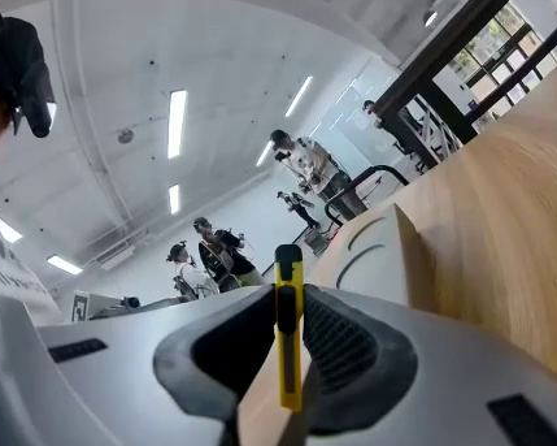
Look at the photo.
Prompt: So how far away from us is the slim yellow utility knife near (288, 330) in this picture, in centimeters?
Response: 10.9cm

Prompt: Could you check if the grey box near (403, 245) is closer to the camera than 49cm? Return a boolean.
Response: true

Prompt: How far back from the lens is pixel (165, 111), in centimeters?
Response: 262.9cm

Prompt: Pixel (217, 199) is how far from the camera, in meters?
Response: 5.574m

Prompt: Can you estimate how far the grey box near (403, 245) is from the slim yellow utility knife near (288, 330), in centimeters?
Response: 16.8cm

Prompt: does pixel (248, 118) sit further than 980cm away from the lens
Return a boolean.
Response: false

